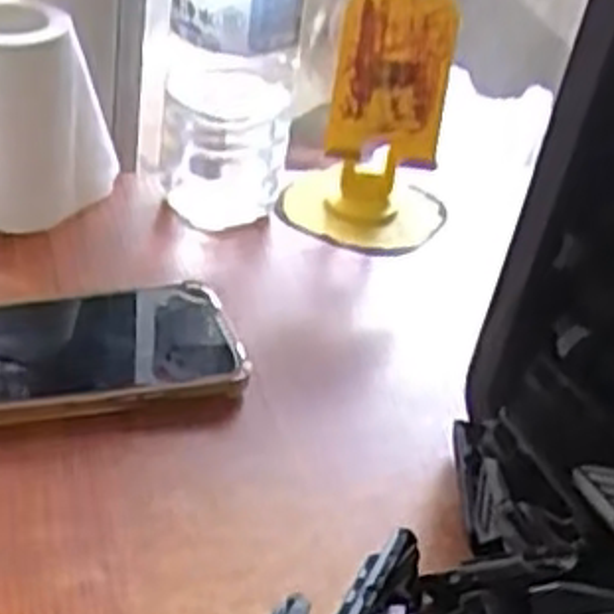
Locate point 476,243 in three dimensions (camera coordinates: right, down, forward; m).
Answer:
(0.103, -0.038, 0.741)

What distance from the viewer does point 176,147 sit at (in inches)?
26.97

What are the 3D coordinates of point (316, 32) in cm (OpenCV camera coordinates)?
(0.5, -17.5, 77.1)

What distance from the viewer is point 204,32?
1.979 ft

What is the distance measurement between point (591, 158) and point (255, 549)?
194mm

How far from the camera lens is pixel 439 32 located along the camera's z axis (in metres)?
0.645

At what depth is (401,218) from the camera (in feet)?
2.300

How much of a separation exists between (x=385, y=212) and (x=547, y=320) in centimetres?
22.4

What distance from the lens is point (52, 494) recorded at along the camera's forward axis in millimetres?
466

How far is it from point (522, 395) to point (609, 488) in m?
0.093

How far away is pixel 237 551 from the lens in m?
0.453

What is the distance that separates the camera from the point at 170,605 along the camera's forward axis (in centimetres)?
42.6

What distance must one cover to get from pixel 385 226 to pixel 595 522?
0.304 metres

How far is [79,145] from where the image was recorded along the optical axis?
0.655 meters

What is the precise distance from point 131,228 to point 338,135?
12.8cm

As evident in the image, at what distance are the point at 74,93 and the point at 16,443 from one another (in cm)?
21.2

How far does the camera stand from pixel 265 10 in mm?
598

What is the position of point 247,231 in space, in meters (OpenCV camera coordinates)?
(-0.035, -0.042, 0.673)
